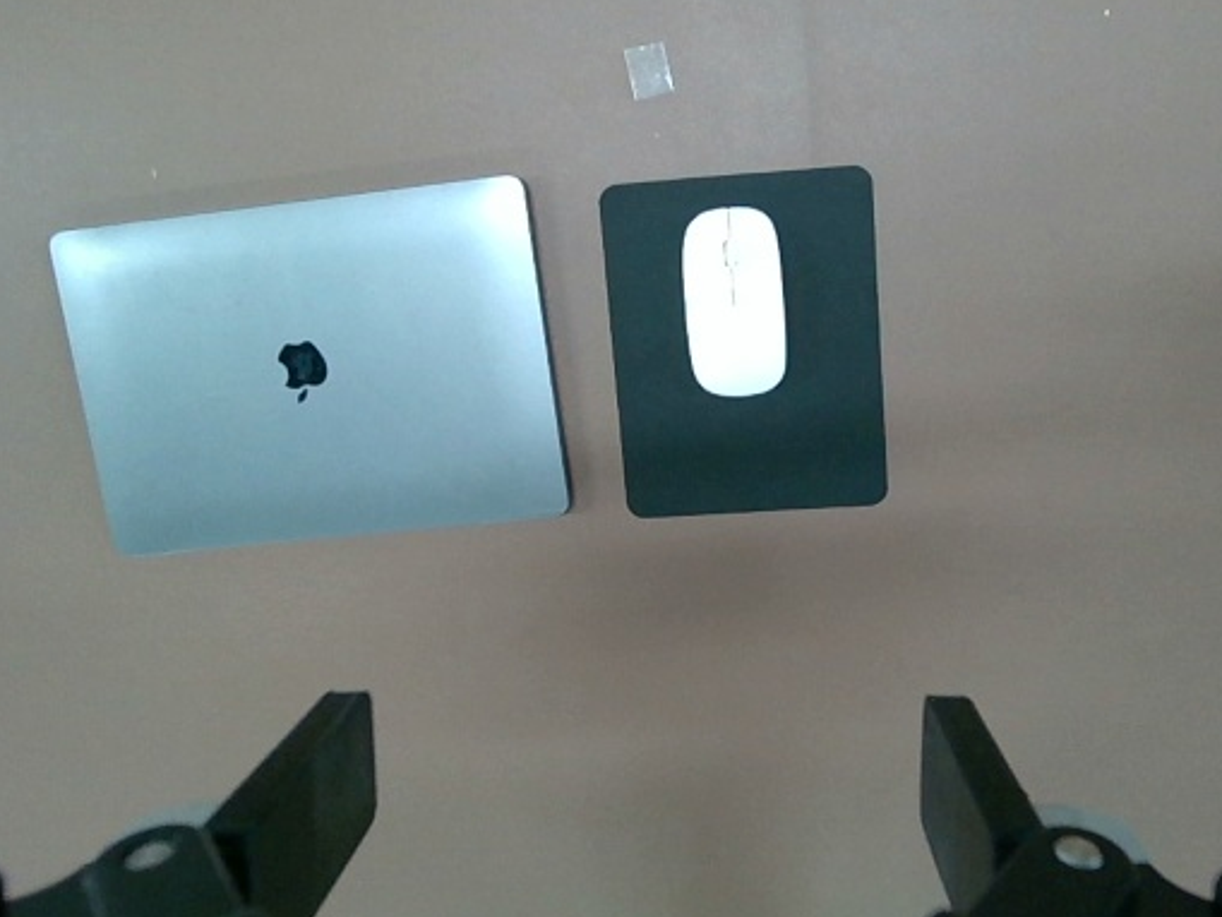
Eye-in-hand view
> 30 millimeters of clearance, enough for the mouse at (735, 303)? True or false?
false
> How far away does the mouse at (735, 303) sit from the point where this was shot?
The mouse at (735, 303) is at a depth of 565 millimeters.
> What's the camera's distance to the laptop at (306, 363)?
Relative to the camera, the laptop at (306, 363) sits at a depth of 575 millimeters.
